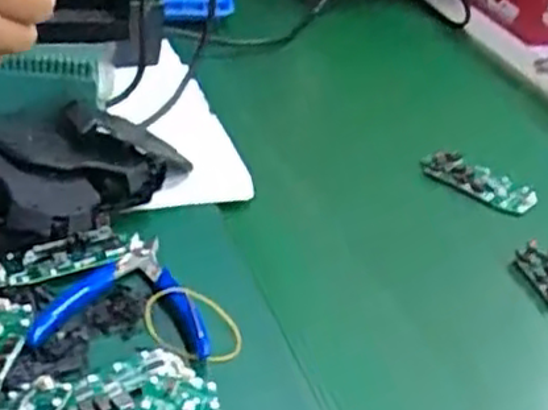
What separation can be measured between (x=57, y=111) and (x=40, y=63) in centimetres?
4.2

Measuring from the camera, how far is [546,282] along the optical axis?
630mm

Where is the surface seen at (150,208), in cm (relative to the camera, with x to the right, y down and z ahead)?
(-9.2, 0.3, 62.7)

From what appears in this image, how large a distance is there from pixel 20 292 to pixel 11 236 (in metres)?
0.039

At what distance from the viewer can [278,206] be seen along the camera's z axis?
68.1 centimetres

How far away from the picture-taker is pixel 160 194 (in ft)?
2.093

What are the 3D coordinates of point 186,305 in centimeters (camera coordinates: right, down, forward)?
(-5.5, 6.3, 52.8)

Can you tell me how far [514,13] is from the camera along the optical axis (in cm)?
106.9

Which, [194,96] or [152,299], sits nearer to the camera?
[152,299]

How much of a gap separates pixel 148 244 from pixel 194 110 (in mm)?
203

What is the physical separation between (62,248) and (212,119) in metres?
0.229

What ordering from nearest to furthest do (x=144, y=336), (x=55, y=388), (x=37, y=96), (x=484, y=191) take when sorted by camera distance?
1. (x=55, y=388)
2. (x=144, y=336)
3. (x=37, y=96)
4. (x=484, y=191)

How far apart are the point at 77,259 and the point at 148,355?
102mm

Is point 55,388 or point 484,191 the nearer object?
point 55,388

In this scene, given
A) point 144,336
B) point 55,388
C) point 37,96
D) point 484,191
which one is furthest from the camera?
point 484,191

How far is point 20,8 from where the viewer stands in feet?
1.248

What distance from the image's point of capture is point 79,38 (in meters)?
0.653

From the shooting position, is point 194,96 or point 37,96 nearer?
point 37,96

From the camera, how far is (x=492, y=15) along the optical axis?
1.066m

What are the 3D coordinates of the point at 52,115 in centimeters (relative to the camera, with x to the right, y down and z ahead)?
(-17.6, -7.1, 65.7)

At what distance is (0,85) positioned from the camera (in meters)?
0.648

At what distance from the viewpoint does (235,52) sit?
0.953 m

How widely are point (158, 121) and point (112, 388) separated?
31.1 centimetres
